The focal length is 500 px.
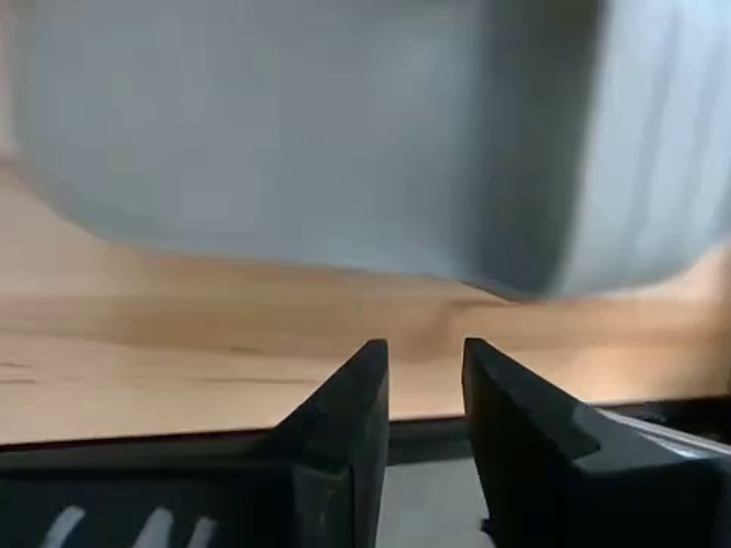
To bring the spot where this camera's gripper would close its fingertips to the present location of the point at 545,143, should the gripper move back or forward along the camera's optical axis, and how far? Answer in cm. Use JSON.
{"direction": "forward", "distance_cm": 2.6}

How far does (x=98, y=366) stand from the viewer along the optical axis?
0.17 m

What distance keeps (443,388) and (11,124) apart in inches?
6.75

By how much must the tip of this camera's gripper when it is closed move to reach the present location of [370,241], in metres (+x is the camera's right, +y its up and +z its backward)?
(-0.013, 0.030, -0.060)

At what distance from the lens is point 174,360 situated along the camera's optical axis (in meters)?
0.17

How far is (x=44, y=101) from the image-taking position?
5.65 inches

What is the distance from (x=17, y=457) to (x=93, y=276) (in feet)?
0.22

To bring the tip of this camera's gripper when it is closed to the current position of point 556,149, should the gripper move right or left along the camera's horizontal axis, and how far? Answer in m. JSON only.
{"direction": "right", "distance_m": 0.037}

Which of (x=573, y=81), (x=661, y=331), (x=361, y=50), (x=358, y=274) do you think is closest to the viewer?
(x=573, y=81)

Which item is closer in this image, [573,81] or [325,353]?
[573,81]

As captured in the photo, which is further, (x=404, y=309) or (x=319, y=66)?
(x=404, y=309)

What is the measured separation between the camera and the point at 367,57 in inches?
6.04

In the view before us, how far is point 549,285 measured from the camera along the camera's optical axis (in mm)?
137

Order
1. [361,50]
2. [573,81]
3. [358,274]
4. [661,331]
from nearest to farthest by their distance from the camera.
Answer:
[573,81] → [361,50] → [358,274] → [661,331]

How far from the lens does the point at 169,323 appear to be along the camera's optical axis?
0.555ft

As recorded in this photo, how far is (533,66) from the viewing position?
13.6cm

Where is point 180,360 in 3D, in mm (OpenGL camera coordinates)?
(-64, -30, -173)

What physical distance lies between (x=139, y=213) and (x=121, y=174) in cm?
1.3

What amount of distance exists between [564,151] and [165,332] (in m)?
0.14

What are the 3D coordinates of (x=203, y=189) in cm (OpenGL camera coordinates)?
(-5.2, 2.7, -16.0)

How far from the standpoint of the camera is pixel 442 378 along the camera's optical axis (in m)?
0.20

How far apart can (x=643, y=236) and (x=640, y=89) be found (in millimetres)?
41

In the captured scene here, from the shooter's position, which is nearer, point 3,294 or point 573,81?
point 573,81

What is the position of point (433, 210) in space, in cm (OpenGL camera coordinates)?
(2.3, 2.1, -16.3)

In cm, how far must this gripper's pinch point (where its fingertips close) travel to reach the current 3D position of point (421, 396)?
9.8

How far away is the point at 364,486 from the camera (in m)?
0.07
